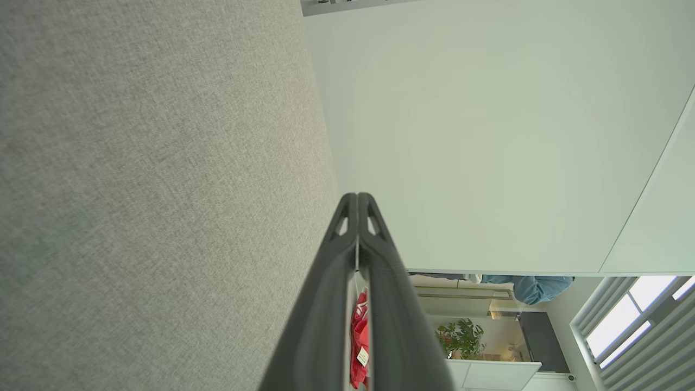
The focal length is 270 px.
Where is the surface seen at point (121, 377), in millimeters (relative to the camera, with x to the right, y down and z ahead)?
(-113, 94, 121)

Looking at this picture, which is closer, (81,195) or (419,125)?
(81,195)

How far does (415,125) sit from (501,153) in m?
0.27

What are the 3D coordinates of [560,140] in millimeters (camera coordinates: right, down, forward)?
(559, -127, 694)

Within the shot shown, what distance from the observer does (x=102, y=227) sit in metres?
0.11

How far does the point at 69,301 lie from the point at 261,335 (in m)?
0.15

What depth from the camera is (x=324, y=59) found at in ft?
2.19

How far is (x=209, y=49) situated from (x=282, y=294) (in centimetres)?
20.9

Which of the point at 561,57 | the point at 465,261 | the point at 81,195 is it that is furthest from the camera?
the point at 465,261

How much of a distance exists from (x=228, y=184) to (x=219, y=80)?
0.226ft

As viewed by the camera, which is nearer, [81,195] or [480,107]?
[81,195]

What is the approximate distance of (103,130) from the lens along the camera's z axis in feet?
0.35

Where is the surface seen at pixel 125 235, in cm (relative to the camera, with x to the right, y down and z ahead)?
(-10.5, 2.2, 11.8)

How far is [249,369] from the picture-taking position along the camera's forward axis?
207mm

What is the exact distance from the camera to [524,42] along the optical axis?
0.59m

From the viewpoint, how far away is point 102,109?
0.349 ft

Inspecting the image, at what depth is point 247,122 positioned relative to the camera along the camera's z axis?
0.20 m

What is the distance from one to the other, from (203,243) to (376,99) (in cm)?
63.8

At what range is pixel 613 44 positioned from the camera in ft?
1.80

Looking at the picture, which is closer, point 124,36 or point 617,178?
point 124,36

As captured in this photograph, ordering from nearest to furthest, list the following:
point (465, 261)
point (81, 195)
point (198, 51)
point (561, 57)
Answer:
point (81, 195)
point (198, 51)
point (561, 57)
point (465, 261)

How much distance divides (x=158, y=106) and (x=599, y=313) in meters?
4.39

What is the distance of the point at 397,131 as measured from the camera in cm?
75.9
